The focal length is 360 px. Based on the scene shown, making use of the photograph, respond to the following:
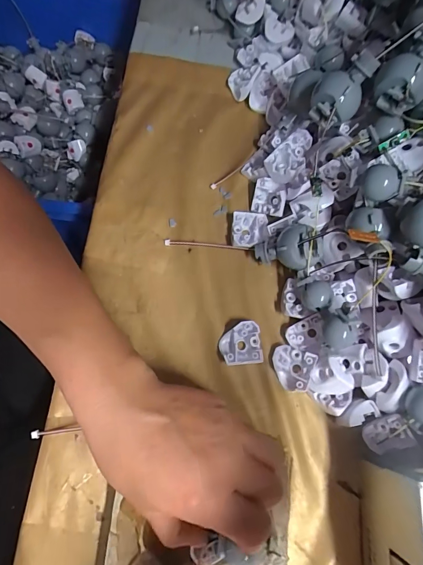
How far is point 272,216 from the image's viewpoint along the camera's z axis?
0.320 metres

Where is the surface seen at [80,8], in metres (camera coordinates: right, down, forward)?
(-0.255, -0.531, 0.697)

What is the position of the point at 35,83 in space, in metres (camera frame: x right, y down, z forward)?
(-0.308, -0.348, 0.630)

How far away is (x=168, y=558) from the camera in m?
0.222

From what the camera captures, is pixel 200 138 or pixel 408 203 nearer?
pixel 408 203

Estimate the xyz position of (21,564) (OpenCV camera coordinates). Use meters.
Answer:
(-0.128, 0.189, 0.241)

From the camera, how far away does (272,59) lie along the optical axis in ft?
1.189

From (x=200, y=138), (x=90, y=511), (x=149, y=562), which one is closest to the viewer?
(x=149, y=562)

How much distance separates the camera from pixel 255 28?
37.7cm

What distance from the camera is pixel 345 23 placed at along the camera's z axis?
338 millimetres

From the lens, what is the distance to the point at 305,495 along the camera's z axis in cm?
26.5

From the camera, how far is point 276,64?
0.359 m

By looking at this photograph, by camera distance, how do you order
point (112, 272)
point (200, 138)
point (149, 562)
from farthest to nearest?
point (200, 138) → point (112, 272) → point (149, 562)

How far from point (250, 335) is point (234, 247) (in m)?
0.077

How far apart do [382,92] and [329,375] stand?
0.212 meters

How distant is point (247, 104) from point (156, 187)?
130 mm

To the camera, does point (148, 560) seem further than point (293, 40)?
No

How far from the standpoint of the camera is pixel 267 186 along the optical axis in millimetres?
321

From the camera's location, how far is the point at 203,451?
188 mm

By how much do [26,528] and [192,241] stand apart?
242 mm

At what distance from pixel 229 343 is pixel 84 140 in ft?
1.596

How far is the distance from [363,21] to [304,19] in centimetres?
6.2

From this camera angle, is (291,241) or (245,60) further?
(245,60)
